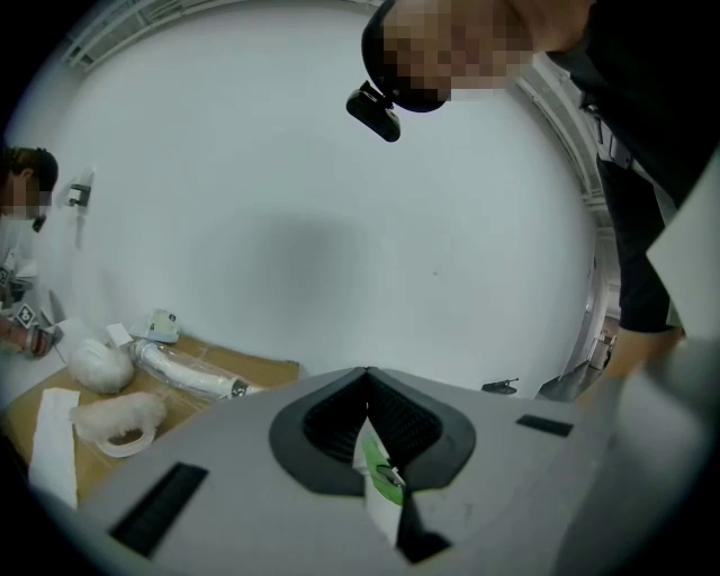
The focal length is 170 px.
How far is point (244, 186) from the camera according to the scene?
1.279 ft

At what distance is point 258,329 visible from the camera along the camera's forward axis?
1.491 ft

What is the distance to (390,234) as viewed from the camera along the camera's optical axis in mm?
507

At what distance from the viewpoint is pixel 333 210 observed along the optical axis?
0.46 metres

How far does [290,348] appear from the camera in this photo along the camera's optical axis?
0.48 m

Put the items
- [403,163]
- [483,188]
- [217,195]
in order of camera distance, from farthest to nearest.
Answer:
[483,188] → [403,163] → [217,195]

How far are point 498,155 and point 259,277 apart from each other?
1137 millimetres

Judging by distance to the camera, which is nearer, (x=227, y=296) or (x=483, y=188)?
(x=227, y=296)

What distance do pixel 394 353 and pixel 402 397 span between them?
53.7 centimetres

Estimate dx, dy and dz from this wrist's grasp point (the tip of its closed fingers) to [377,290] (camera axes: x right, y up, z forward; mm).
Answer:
(39, 39, 413)

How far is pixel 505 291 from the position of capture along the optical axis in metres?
0.67

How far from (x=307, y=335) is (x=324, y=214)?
1.192 feet

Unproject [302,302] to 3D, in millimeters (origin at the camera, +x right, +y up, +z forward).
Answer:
(-175, -46, 475)

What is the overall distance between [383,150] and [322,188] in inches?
9.51

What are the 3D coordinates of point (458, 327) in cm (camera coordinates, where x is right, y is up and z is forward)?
(38.9, -16.9, 62.2)

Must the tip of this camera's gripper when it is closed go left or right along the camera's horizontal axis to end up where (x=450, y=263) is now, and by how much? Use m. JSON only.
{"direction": "right", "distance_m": 0.311}

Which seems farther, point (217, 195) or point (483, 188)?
point (483, 188)

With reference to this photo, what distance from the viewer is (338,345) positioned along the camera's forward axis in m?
0.52

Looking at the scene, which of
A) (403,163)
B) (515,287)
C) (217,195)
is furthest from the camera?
(515,287)

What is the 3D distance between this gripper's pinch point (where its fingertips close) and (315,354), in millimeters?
456

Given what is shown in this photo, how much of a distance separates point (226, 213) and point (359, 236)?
399 millimetres

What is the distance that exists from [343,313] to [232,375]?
33.6cm

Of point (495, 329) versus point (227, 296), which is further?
point (495, 329)

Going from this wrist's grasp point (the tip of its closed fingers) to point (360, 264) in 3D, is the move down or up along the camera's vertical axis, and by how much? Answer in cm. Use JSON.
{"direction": "up", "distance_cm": 11.7}

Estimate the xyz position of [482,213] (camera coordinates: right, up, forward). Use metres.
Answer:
(0.487, 0.298, 0.575)

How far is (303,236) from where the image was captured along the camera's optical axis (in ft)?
1.48

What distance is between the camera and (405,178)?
48.9 cm
